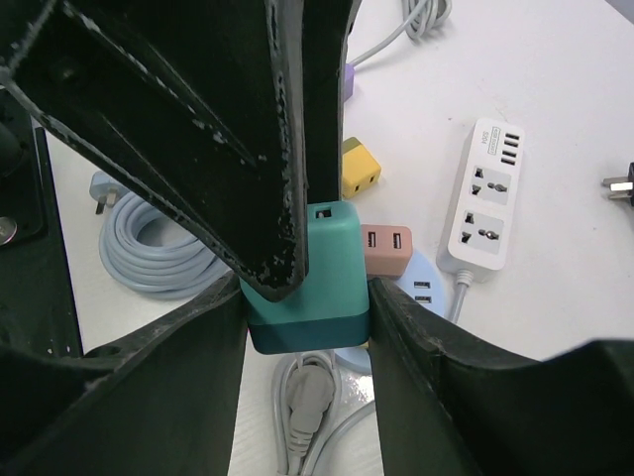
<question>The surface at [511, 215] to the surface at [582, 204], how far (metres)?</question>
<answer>0.099 m.</answer>
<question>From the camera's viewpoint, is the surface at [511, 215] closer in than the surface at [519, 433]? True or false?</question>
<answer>False.</answer>
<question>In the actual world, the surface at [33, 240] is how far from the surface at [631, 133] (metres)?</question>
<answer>0.609 m.</answer>
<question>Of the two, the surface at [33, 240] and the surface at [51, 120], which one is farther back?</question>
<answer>The surface at [33, 240].</answer>
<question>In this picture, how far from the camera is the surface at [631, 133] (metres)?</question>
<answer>0.408 m.</answer>
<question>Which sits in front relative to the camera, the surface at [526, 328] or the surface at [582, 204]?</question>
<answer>The surface at [526, 328].</answer>
